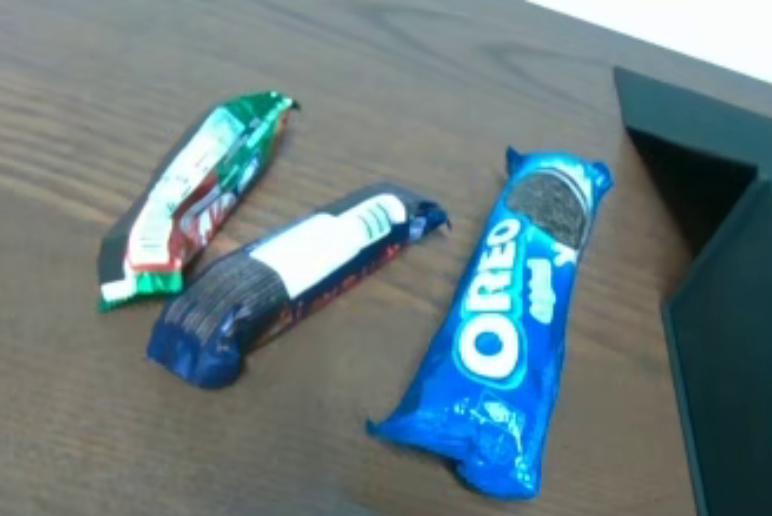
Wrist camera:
Can I get the width of the green packet at <220, 156> in m? Answer: 0.032
Identify the one closer to the camera: the blue Oreo packet at <471, 415> or the green packet at <220, 156>. Answer: blue Oreo packet
how far away is the blue Oreo packet at <471, 415> from the green packet at <220, 156>
Give it in m. Answer: 0.148
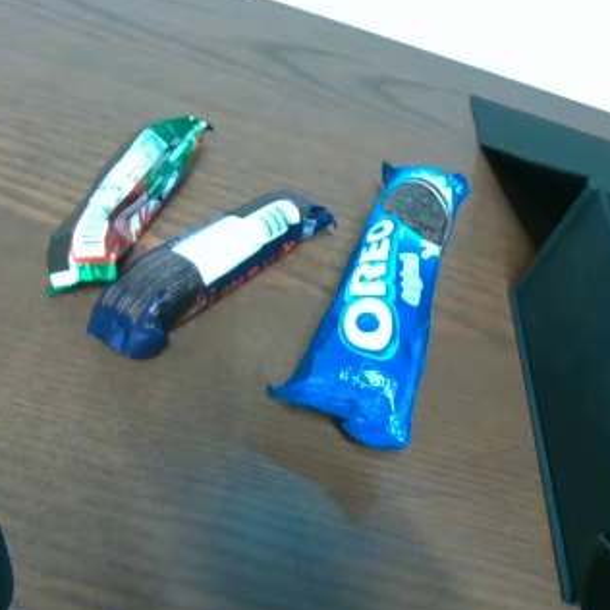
how far away is the blue Oreo packet at <354, 381> from the green packet at <101, 230>
Give it in m. Answer: 0.126
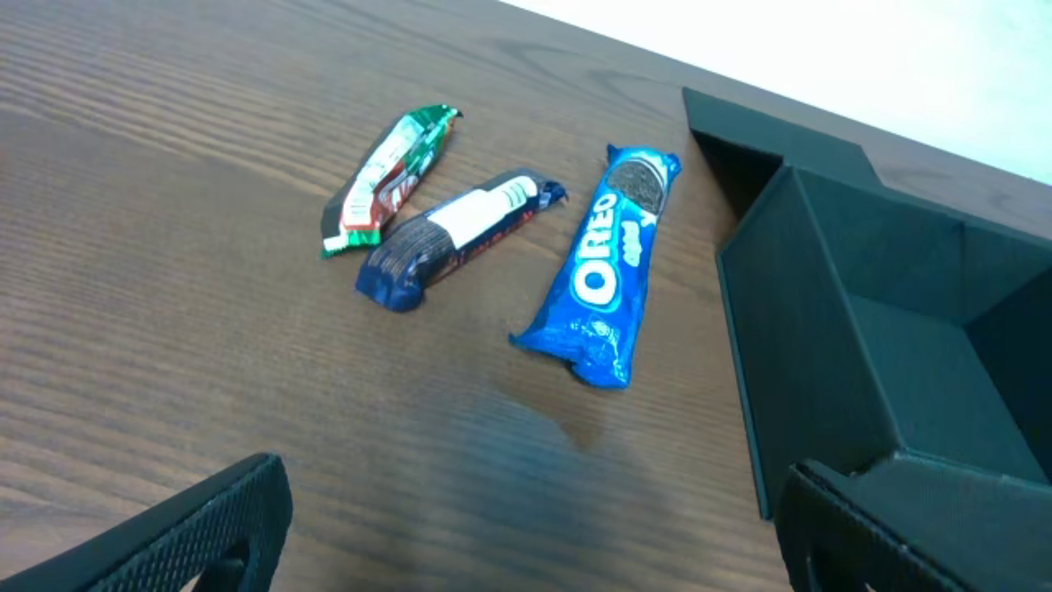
how far away is the green packet at <364, 206> from the blue Oreo packet at <582, 331>
Give it in m. Answer: 0.125
